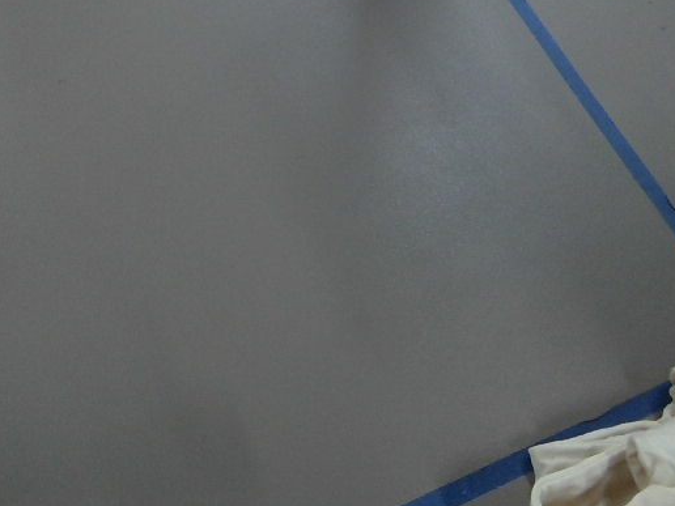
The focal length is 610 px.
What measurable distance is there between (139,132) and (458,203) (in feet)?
0.590

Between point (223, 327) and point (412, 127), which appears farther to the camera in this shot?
point (412, 127)

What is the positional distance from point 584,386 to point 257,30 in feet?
0.881

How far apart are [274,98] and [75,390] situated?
0.611ft

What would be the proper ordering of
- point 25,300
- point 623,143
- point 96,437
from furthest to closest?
point 623,143
point 25,300
point 96,437

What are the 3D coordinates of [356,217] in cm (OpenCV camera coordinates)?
(1.0, -1.9, 32.0)

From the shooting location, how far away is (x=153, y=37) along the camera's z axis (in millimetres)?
362

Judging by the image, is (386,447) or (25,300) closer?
(386,447)

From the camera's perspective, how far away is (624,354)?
0.975 feet

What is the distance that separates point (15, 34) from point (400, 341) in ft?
0.954

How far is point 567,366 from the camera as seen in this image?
11.58 inches

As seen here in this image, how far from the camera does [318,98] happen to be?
1.142ft

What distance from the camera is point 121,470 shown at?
271 mm

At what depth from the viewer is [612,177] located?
0.333m

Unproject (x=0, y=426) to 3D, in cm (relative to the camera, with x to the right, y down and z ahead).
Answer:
(-15.3, 7.9, 27.7)

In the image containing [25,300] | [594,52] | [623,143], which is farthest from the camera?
[594,52]

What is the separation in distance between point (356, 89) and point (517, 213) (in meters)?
0.116

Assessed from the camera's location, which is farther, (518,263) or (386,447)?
(518,263)

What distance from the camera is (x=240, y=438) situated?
0.278 metres

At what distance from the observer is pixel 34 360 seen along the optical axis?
28.9 centimetres

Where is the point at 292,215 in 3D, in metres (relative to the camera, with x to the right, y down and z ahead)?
(-0.024, -0.020, 0.320)

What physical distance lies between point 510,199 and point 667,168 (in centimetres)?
9.2

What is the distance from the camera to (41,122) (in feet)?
1.108
